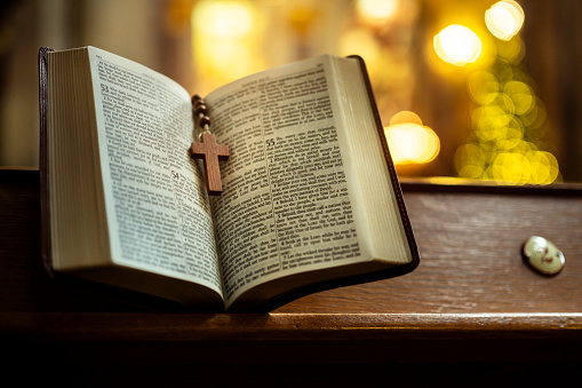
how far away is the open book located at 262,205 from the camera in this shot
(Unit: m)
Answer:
About 0.521 meters.
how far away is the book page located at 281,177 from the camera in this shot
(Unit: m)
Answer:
About 0.528 meters.
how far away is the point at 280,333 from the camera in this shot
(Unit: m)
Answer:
About 0.489 meters.
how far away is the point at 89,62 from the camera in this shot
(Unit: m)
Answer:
About 0.523 meters.
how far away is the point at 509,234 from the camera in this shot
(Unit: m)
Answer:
About 0.675 meters.
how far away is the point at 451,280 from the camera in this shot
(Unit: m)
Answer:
About 0.626 meters.
